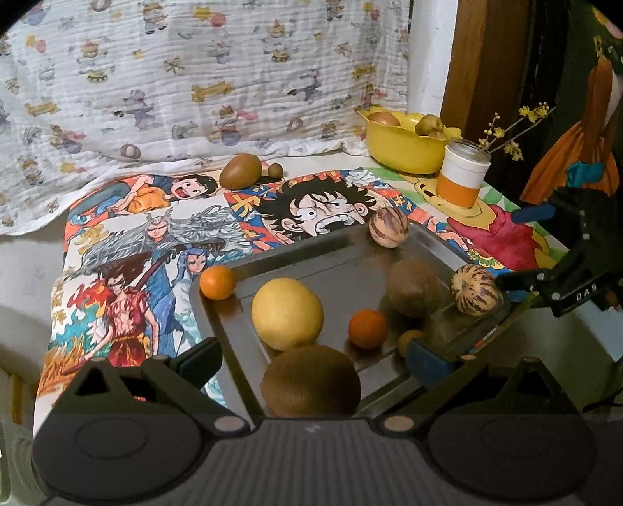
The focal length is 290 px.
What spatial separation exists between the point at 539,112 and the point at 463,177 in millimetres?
204

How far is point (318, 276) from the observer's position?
1.010ft

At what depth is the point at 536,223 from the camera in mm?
442

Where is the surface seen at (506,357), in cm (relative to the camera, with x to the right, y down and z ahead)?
(19.7, 9.0, 23.9)

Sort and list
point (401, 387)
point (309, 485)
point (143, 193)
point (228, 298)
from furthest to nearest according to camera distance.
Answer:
point (143, 193) > point (228, 298) > point (401, 387) > point (309, 485)

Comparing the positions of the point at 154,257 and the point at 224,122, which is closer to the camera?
the point at 154,257

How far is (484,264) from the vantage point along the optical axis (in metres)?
0.33

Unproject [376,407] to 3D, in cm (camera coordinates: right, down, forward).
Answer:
(4.4, 9.8, 18.5)

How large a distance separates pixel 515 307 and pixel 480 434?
0.28m

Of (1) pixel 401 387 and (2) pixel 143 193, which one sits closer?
(1) pixel 401 387

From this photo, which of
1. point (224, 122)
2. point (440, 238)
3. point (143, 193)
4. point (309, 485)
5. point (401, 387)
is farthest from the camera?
point (224, 122)

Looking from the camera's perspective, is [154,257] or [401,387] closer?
[401,387]

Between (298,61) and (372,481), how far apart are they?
56.6 cm

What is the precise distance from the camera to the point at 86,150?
34.8 cm

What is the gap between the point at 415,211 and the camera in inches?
16.54

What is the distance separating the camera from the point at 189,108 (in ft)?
1.28

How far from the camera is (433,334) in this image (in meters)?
0.26

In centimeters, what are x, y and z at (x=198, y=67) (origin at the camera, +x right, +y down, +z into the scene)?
(-18.7, -32.7, 35.2)

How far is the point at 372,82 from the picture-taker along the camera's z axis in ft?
1.71

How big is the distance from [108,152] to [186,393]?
498 millimetres

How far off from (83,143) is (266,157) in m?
0.35

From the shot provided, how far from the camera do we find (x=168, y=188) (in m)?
0.42

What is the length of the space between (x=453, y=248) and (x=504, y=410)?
0.32 m
